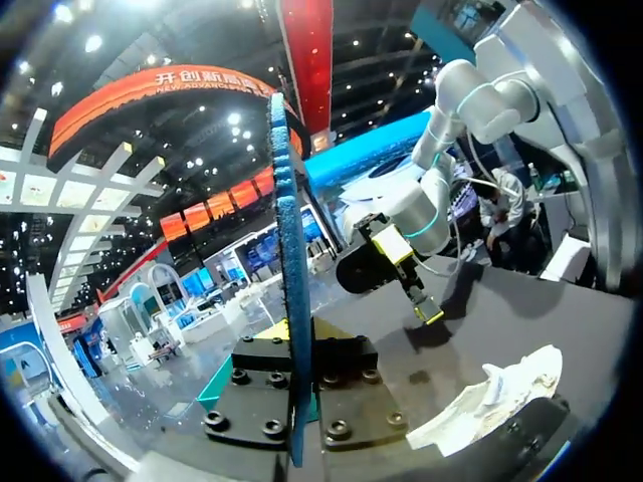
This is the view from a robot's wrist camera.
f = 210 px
1. Give the 3D distance separating the spot at pixel (345, 175) and the spot at pixel (361, 164). Tell me briefly.
Somewhere around 23 cm.
2. Give the 3D distance separating the spot at pixel (175, 168) and the spot at pixel (238, 320). Tell me briefly.
Somewhere around 472 cm.
3. Give the 3D distance separating the spot at pixel (255, 181) and the spot at pixel (174, 234). Tell me briefly.
Somewhere around 366 cm.
4. the spot at pixel (175, 168) vs the spot at pixel (174, 234), which is further away
Tell me briefly.
I'd go with the spot at pixel (174, 234).
